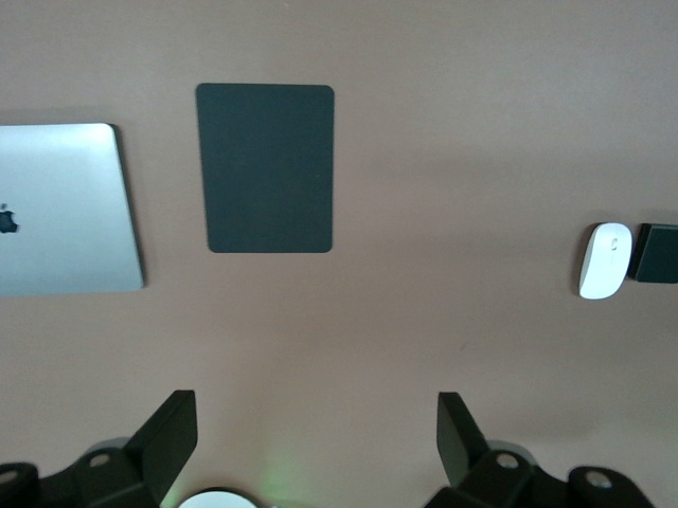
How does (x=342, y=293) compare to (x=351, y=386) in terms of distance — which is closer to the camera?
(x=342, y=293)

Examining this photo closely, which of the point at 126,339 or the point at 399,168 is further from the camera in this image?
the point at 126,339

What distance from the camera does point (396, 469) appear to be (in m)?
0.683

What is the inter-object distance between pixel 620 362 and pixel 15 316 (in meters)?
0.892

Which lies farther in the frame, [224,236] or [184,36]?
[224,236]

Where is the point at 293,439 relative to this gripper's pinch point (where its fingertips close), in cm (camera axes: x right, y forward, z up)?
(-6.6, 48.5, -22.6)

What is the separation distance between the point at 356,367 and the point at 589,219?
391mm

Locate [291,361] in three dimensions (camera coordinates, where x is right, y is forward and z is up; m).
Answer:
(-0.074, 0.603, -0.151)

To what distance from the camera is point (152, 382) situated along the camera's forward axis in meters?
0.600

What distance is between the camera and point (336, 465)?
671 millimetres

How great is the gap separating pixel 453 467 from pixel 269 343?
0.487 m

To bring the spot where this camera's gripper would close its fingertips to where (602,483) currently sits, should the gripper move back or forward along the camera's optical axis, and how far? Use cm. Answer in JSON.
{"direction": "back", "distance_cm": 7.1}

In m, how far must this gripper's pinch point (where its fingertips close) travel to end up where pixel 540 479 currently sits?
0.086

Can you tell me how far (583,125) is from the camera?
522 mm

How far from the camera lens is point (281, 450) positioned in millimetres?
655

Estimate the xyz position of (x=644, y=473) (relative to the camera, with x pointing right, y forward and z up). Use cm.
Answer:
(53.5, 72.2, -38.1)

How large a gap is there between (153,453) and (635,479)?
2.967 ft

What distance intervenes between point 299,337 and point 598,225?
0.442 m

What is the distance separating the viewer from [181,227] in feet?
1.736

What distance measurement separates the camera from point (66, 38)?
17.87 inches

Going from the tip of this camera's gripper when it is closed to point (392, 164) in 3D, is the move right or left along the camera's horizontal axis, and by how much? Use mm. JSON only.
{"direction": "right", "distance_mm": 74}

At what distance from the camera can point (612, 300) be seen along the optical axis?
1.990 ft

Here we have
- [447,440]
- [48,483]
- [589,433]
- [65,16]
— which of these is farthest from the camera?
[589,433]

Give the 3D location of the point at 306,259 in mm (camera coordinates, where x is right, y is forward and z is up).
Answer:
(-48, 555, -2)

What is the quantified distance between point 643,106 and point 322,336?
0.520 metres

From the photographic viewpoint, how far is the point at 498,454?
0.108 m

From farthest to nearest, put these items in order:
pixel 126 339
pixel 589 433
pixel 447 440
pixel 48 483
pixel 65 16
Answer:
pixel 589 433, pixel 126 339, pixel 65 16, pixel 447 440, pixel 48 483
